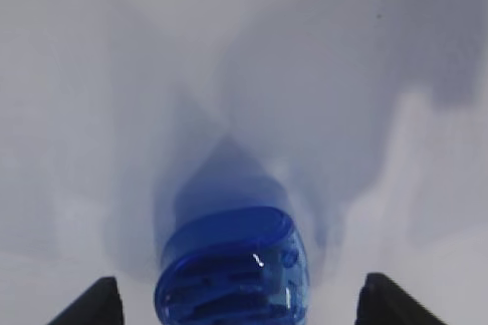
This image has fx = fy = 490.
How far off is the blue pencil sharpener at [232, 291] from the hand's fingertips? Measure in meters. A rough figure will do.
0.01 metres
